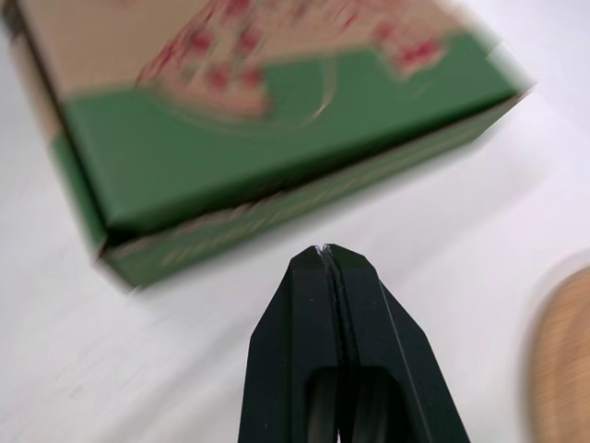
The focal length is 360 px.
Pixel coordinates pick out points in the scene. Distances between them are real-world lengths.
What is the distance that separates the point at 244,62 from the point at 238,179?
5.2 centimetres

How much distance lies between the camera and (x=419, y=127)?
0.524 ft

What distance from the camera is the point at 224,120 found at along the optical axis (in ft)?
0.396

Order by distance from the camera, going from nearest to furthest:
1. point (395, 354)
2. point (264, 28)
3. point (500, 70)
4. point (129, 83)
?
point (395, 354) → point (129, 83) → point (264, 28) → point (500, 70)

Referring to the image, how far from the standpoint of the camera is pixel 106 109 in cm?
10.9

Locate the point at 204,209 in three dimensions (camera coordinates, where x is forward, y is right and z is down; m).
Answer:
(0.120, -0.030, -0.005)

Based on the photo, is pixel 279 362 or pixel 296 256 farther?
pixel 296 256

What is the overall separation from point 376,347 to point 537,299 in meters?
0.184

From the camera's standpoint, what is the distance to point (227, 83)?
5.04 inches

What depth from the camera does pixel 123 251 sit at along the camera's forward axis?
0.378ft

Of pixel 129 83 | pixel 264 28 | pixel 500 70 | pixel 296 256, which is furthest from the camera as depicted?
pixel 500 70

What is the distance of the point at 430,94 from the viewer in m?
0.164

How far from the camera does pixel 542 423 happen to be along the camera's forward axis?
17.6 cm

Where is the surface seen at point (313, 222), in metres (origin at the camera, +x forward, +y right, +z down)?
(0.197, 0.010, 0.000)

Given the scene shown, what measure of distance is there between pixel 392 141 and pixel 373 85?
0.025 meters

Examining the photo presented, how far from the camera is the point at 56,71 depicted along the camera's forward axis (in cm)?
10.9

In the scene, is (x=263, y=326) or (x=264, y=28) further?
(x=264, y=28)

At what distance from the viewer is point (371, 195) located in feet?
0.683

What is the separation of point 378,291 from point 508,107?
18.5 cm

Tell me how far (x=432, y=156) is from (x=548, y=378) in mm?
131

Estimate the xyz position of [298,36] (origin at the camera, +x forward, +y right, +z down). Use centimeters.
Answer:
(15.2, 0.1, -7.9)

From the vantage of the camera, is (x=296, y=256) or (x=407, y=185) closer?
(x=296, y=256)

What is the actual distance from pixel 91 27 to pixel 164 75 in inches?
1.14
